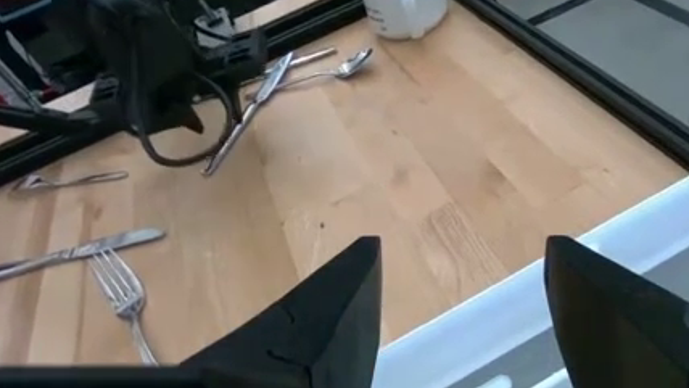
distance from point (573,256) to point (66,150)?
(a) 0.733m
(b) 3.529m
(c) 1.608m
Answer: a
I wonder if point (367,380) is further away from the camera than point (66,150).
(a) Yes
(b) No
Answer: b
Estimate depth: point (358,382).
(a) 0.087m
(b) 0.061m
(c) 0.176m
(d) 0.124m
Answer: a
